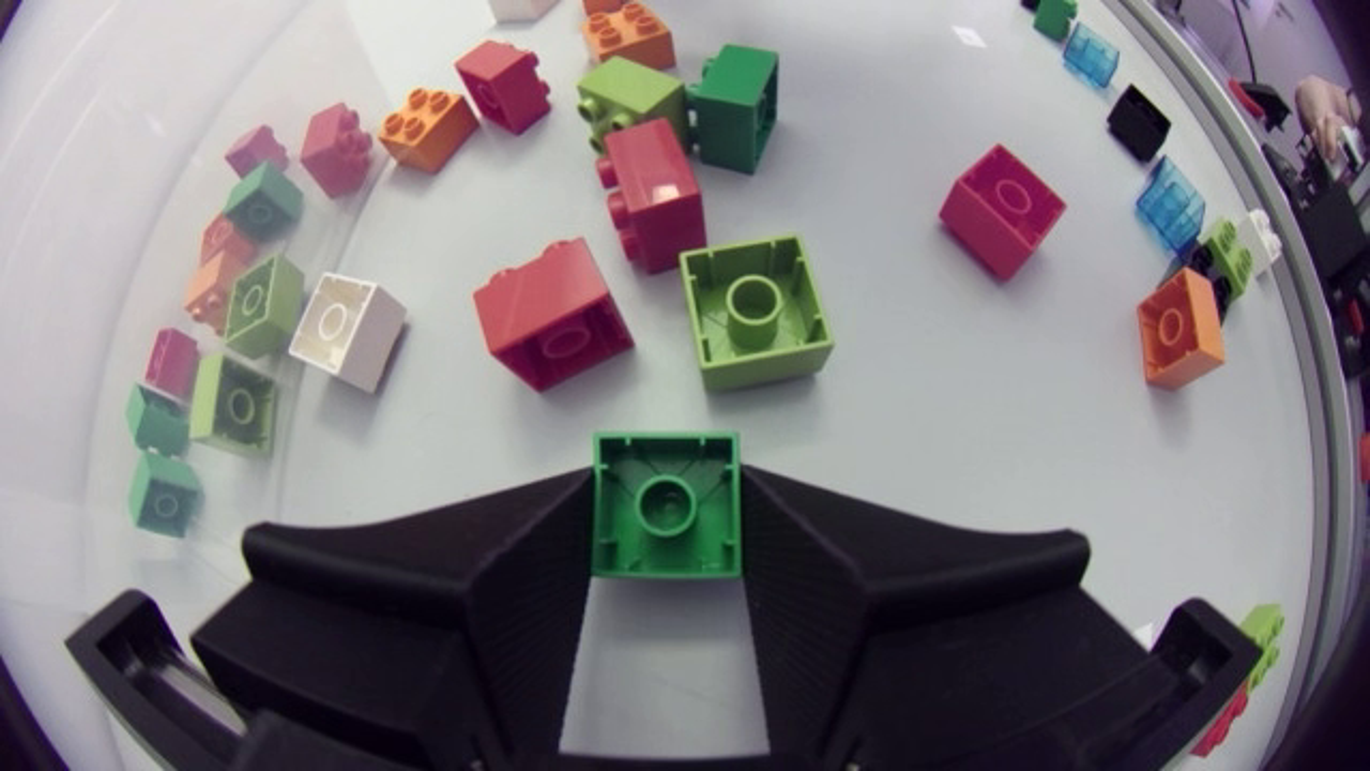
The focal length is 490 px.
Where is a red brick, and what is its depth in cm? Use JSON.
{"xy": [553, 313], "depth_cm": 10.8}
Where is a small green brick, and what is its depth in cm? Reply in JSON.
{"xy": [666, 510], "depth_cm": 10.1}
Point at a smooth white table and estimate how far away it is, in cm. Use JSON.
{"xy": [921, 386], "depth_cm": 12.1}
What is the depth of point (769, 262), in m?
0.122
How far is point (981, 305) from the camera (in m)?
0.127
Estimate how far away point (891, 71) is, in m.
0.169
